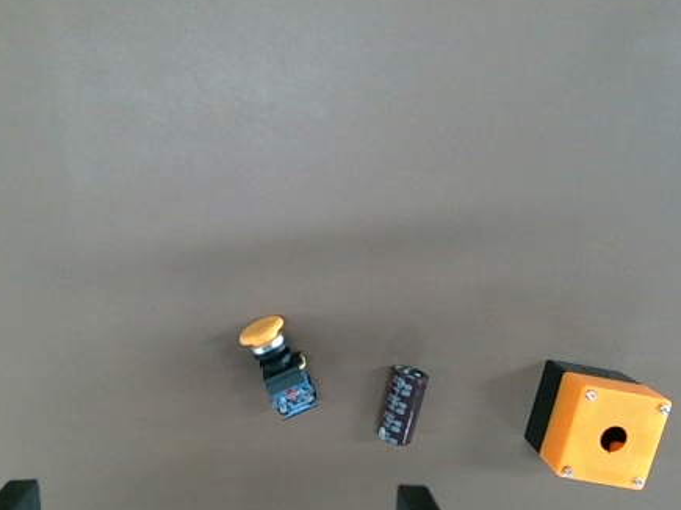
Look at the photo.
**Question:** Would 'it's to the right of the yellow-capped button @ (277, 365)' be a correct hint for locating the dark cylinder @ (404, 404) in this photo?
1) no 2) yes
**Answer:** 2) yes

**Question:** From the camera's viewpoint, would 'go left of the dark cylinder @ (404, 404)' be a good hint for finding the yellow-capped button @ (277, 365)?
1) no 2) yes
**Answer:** 2) yes

